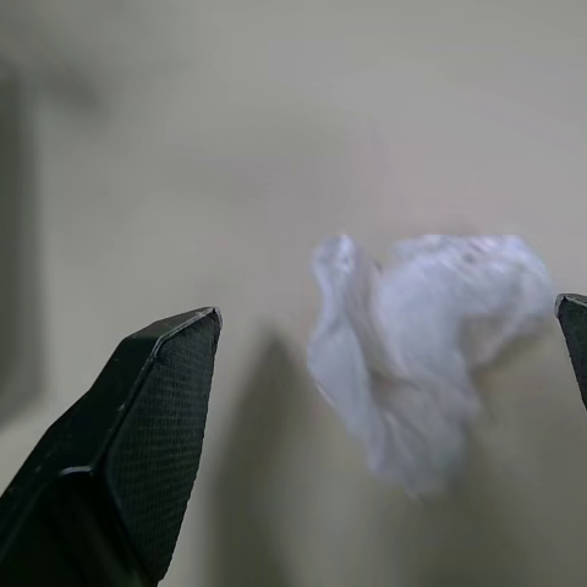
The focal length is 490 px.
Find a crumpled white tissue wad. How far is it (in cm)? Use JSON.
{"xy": [426, 344], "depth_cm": 10.2}
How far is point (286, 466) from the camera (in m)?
0.103
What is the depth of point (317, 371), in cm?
10.4
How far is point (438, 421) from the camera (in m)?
0.106
